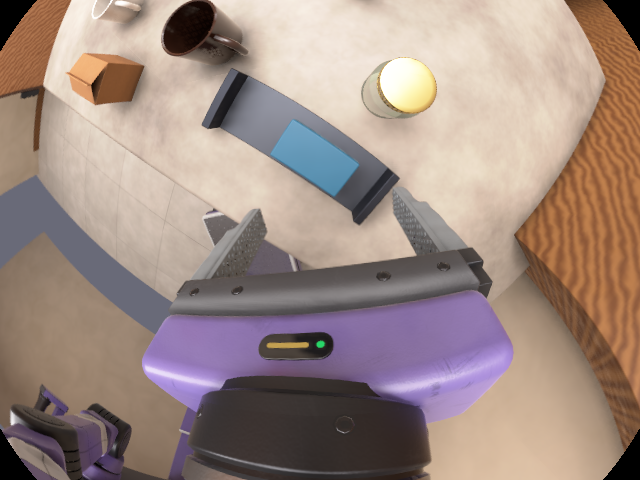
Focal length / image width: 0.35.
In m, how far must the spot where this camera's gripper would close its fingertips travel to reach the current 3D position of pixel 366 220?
0.223

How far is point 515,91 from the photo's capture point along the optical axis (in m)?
0.234

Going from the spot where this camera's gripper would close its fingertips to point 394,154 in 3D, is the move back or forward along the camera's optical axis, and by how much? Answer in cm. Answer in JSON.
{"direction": "forward", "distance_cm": 14.6}

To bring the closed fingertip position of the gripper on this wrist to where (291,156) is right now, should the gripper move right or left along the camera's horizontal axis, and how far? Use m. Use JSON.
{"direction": "left", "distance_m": 0.044}

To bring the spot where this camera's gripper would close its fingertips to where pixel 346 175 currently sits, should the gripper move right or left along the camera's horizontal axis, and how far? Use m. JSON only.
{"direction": "right", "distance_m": 0.030}

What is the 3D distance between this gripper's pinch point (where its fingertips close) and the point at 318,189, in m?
0.195

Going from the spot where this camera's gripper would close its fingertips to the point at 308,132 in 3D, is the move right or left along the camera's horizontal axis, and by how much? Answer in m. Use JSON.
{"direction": "left", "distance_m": 0.021}

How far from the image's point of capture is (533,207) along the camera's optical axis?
1.128ft

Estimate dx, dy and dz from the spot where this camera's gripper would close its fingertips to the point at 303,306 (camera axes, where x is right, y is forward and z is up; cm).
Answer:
(-1.0, -12.1, -4.4)

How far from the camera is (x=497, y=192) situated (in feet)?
1.119

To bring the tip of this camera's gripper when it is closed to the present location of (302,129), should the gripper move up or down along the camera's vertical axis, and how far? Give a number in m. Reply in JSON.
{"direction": "up", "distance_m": 0.118}

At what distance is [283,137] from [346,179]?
0.103 metres

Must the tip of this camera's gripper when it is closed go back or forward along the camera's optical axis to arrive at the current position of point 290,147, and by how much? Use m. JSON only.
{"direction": "forward", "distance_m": 0.094}

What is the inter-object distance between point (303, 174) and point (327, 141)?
0.184ft

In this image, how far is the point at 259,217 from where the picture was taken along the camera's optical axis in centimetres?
18.2

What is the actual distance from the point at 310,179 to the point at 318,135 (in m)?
0.062

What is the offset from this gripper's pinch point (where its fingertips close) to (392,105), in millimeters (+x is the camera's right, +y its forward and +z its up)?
(69, 10, 114)

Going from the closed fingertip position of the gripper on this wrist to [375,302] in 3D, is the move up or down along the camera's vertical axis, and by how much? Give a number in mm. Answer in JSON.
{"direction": "down", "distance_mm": 42}

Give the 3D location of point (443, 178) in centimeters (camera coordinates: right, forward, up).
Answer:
(21.7, 34.2, 10.8)

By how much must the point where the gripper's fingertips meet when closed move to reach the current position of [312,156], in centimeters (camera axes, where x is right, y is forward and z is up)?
(-1.6, 10.0, 8.6)
